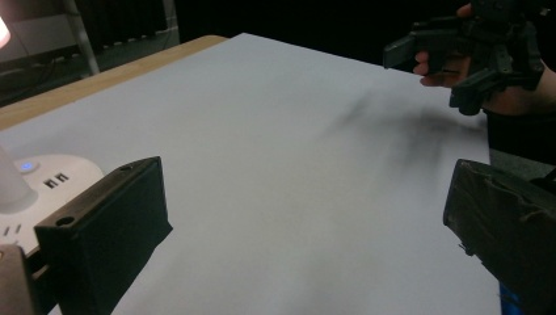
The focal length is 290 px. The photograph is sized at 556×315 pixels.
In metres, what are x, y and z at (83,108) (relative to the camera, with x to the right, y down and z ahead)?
(-0.254, -0.064, 0.367)

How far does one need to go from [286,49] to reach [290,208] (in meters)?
0.423

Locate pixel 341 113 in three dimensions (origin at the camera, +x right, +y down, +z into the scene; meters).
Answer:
(0.090, -0.063, 0.406)

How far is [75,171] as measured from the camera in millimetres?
240

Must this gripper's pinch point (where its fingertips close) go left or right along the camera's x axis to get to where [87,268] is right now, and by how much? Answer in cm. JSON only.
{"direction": "left", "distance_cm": 5.0}

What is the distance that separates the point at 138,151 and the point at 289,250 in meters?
0.198

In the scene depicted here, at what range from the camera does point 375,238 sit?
24.7cm

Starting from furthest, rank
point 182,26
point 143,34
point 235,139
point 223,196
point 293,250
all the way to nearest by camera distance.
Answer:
point 143,34 → point 182,26 → point 235,139 → point 223,196 → point 293,250

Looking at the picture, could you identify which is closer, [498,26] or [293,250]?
[293,250]

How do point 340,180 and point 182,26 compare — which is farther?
point 182,26

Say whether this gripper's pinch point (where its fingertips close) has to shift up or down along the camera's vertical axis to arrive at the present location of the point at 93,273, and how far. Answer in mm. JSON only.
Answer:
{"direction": "down", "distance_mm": 18}

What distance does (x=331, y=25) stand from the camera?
898 mm

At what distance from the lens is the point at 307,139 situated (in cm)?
35.0

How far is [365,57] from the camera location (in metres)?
0.879

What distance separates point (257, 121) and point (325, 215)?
6.58 inches

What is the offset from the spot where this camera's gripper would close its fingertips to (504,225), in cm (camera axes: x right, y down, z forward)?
(4.6, 0.9, -4.5)

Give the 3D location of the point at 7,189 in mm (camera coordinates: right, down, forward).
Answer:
(-186, 22, 194)

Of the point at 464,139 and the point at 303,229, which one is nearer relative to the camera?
the point at 303,229

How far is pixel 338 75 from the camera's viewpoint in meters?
0.507

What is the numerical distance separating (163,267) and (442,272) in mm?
218

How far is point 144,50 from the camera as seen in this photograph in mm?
1941

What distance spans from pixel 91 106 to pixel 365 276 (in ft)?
1.252

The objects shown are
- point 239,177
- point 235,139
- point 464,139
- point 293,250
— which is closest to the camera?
point 293,250

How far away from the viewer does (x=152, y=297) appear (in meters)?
0.194

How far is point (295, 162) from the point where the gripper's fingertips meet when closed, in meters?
0.203

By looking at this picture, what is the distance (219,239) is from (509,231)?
202 millimetres

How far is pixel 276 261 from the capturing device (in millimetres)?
222
